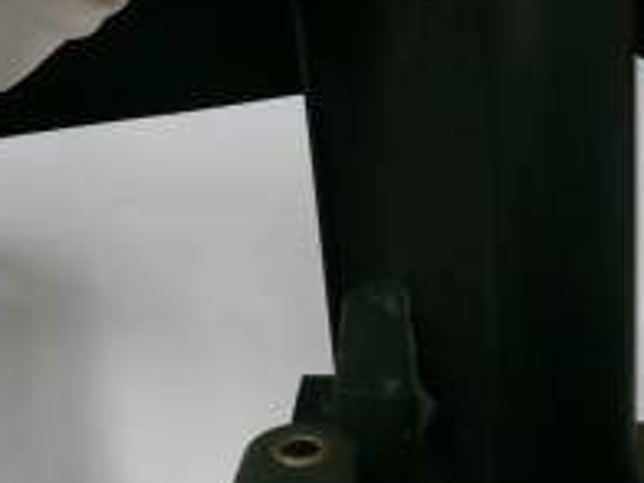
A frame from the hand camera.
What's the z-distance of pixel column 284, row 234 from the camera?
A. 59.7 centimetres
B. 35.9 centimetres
B
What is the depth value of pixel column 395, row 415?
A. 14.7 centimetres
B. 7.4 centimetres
B
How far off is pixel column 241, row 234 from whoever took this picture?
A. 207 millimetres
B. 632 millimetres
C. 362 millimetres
C
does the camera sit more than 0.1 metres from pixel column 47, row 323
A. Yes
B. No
A
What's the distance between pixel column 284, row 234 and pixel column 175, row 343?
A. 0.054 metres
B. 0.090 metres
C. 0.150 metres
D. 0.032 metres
B
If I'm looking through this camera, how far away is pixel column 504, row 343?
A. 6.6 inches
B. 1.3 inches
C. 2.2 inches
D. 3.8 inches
C
